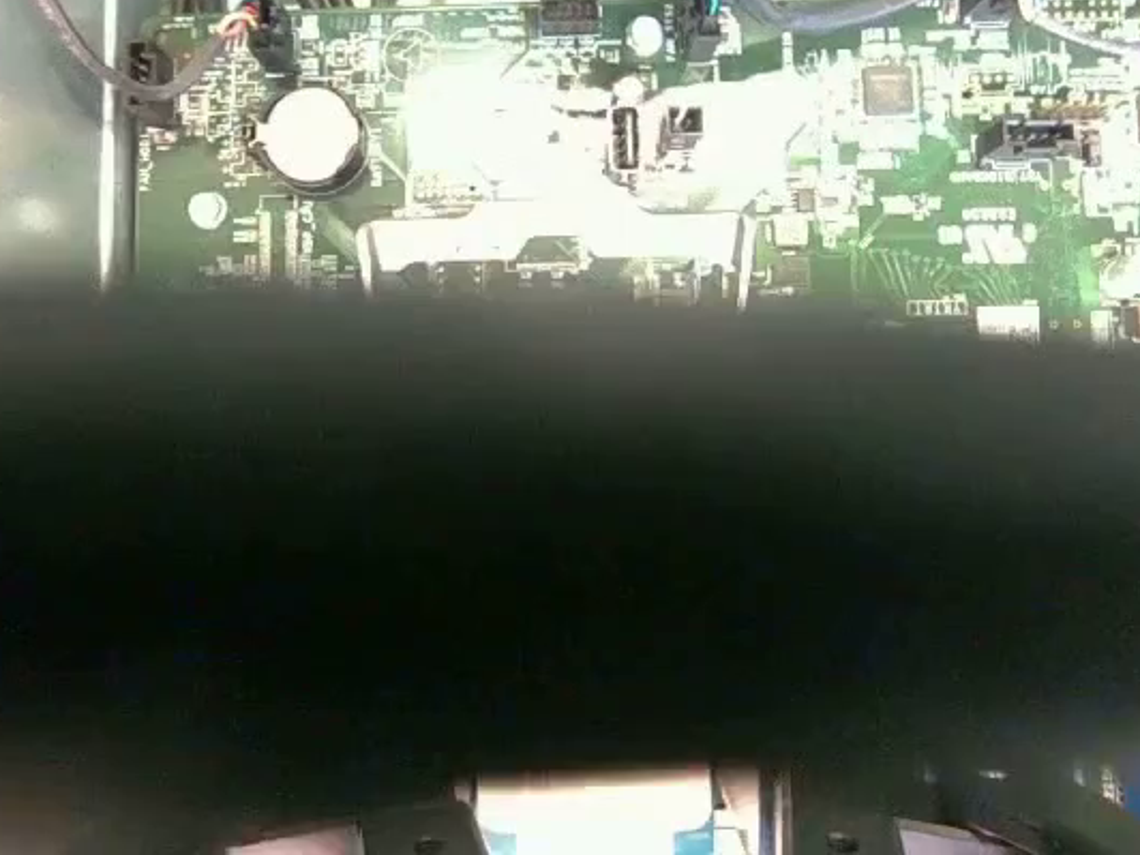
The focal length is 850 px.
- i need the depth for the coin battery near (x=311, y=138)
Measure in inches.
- 7.0 in.
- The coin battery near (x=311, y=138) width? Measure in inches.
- Around 0.9 in, I'd say.
